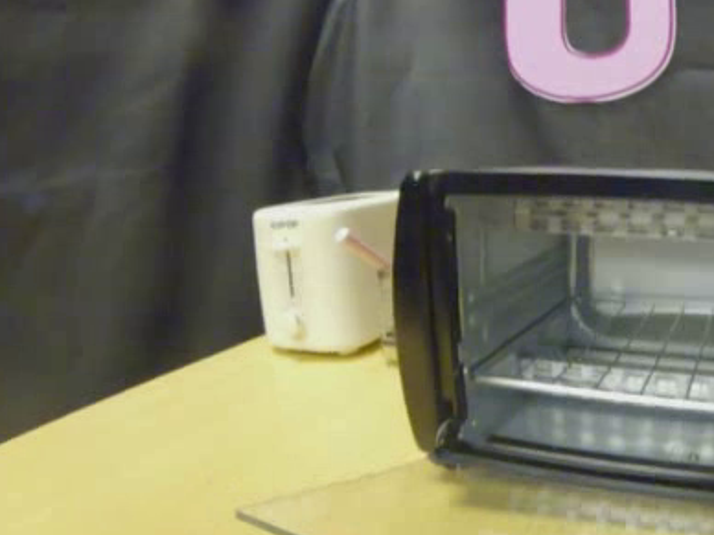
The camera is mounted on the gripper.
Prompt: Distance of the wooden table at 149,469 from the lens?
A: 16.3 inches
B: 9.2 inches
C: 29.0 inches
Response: A

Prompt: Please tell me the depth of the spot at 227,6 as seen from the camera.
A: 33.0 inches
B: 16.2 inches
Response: A

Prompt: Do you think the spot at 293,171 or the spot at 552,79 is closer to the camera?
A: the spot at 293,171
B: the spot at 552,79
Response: B

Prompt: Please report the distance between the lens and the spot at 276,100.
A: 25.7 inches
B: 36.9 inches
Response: B

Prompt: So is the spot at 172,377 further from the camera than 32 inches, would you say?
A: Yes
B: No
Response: B

